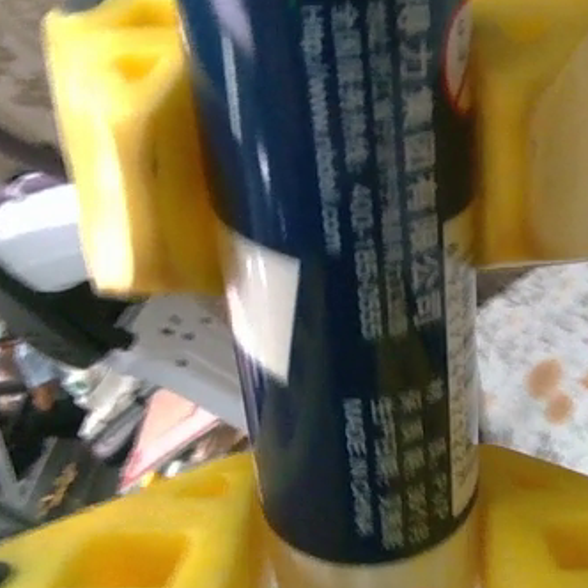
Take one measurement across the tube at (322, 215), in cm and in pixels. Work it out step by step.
Actual size ≈ 2.1 cm
Edge pixels: (223, 223), (469, 205)
Size in pixels = sqrt((469 - 223)^2 + (223 - 205)^2) = 247 px
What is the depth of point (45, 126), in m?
0.743
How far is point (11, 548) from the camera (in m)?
0.066
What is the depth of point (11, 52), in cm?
70.1
